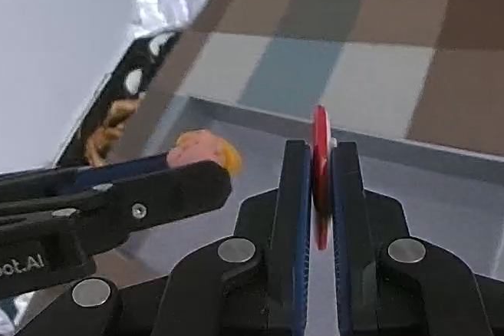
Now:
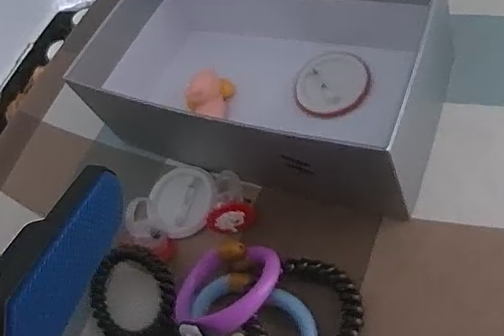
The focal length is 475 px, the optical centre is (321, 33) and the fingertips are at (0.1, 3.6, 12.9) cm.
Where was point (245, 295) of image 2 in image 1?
out of view
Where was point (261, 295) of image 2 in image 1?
out of view
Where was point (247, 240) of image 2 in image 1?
out of view
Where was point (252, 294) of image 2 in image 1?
out of view
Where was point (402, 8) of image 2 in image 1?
[477, 184]
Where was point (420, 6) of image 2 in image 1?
[502, 187]
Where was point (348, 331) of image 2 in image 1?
out of view
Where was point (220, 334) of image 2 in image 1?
out of view
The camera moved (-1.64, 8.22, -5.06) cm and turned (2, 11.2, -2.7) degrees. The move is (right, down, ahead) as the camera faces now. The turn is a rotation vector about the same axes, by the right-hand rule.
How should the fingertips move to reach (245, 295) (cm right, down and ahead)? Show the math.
Match in image 1: out of view, so can't triangulate
Depth by eye ≈ 15.9 cm
Right of the camera ≈ -2.9 cm
Down from the camera ≈ 9.9 cm
From the fingertips = (right, down, depth) - fingertips = (-2.9, 9.9, 15.9) - (0.1, 3.6, 12.9) = (-3.0, 6.3, 3.0) cm
Between the fingers? no
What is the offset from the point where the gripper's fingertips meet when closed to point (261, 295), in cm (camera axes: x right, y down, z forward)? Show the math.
Match in image 1: out of view, so can't triangulate
Depth by eye ≈ 15.8 cm
Right of the camera ≈ -2.3 cm
Down from the camera ≈ 9.9 cm
From the fingertips = (right, down, depth) - fingertips = (-2.3, 9.9, 15.8) - (0.1, 3.6, 12.9) = (-2.4, 6.3, 2.9) cm
Between the fingers? no
